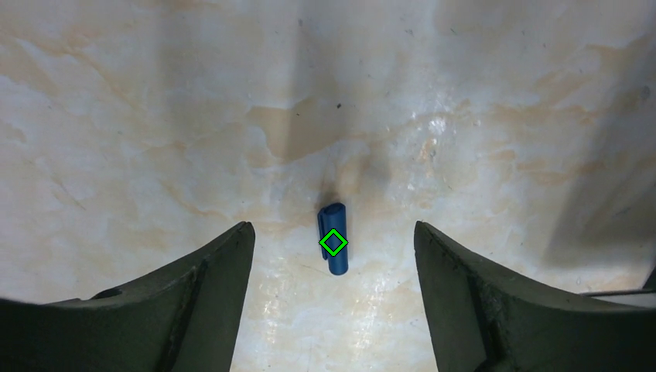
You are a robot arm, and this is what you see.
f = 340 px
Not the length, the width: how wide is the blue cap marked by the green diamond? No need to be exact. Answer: I'd say 15 millimeters.
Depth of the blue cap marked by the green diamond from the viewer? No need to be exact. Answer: Its depth is about 173 millimeters.
